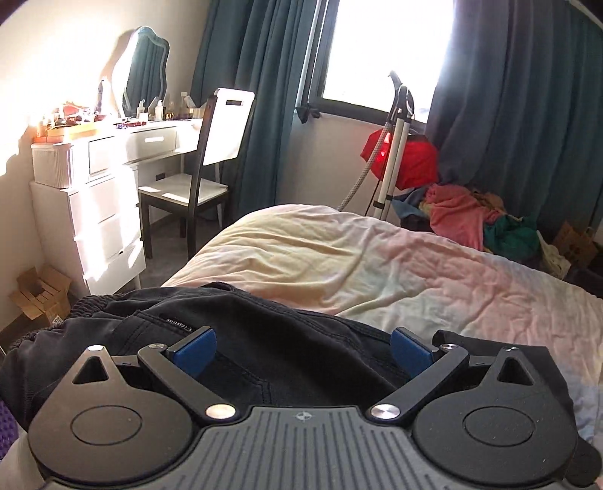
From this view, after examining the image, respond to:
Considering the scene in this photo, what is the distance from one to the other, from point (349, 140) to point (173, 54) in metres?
1.27

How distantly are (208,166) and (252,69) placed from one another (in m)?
0.72

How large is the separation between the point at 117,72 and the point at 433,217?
1756mm

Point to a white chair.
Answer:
(204,158)

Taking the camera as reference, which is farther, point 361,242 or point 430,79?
point 430,79

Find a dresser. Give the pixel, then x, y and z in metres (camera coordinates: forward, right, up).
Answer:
(98, 211), at (0.839, -0.771, 0.186)

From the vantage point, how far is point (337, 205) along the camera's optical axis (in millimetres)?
1817

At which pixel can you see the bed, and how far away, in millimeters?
(339, 256), 490 millimeters

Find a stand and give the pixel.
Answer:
(394, 162)

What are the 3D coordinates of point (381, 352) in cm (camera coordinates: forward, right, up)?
(30.3, 8.7, -10.5)

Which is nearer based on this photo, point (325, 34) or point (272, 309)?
point (272, 309)

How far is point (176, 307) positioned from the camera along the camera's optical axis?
0.26 meters

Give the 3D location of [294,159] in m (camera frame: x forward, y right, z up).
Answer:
(1.759, -0.068, 0.662)

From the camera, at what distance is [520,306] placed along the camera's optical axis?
1.581 ft

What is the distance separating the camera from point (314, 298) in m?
0.40

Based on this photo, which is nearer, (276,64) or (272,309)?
(272,309)

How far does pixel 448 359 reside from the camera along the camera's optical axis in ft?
0.28

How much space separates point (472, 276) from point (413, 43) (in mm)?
1581

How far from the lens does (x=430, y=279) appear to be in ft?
1.67

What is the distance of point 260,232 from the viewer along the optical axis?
525 millimetres

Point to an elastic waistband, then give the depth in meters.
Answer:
(91, 306), 0.270 meters

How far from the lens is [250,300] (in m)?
0.28
